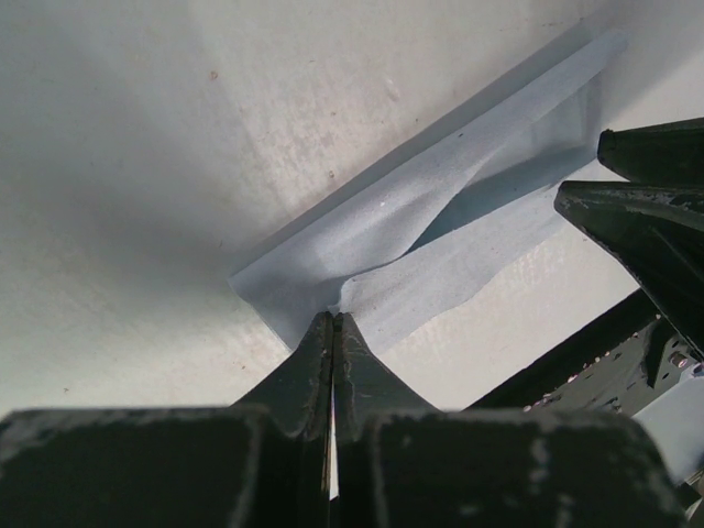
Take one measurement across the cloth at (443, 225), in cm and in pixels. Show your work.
True span ≈ 13.0 cm
Edge pixels: (277, 334), (591, 129)
Apparent span = sqrt((591 - 277)^2 + (334 - 129)^2) = 375 px
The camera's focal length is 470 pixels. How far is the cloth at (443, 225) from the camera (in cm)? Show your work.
Depth = focal length * true span / apparent span = 470 * 13.0 / 375 = 16.3 cm
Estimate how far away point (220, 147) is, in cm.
11.3
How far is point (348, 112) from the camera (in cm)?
12.3
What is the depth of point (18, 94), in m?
0.089
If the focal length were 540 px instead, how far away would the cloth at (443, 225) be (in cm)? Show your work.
Depth = focal length * true span / apparent span = 540 * 13.0 / 375 = 18.7 cm
